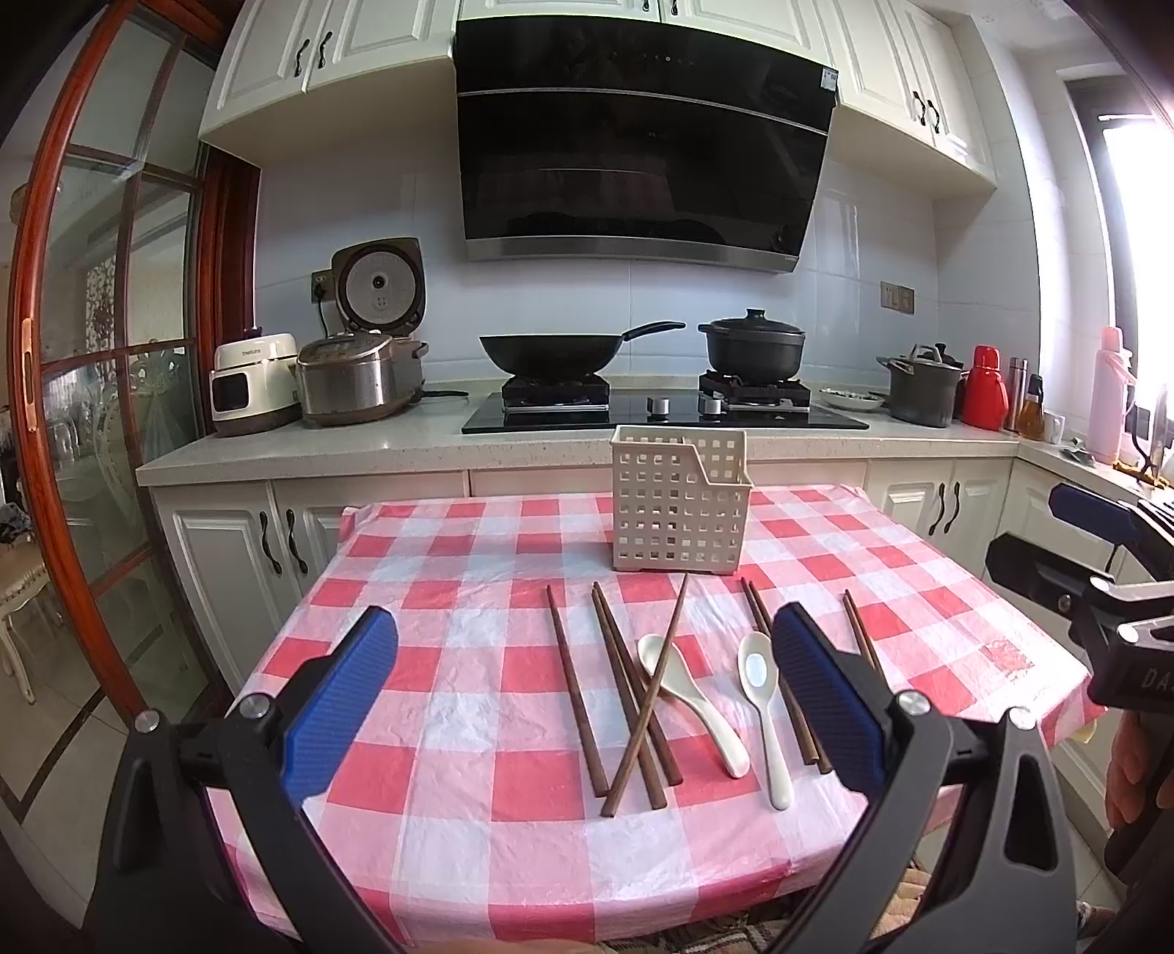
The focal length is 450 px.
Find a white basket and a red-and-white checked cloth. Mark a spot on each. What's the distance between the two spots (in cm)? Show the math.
White basket: pixel (682, 485), depth ≈ 45.1 cm
Red-and-white checked cloth: pixel (458, 813), depth ≈ 21.4 cm
Offset in the image plane ≈ 26.5 cm
Depth offset = 45.1 - 21.4 = 23.7 cm
Straight-line distance = √(offset in the image plane² + depth offset²) = √(26.5² + 23.7²) = 35.6 cm
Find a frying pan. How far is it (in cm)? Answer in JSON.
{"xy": [527, 356], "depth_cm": 85.7}
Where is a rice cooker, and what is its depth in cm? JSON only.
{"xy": [254, 385], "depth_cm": 80.7}
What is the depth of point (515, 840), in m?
0.200
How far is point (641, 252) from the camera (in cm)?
105.5
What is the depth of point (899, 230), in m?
1.139
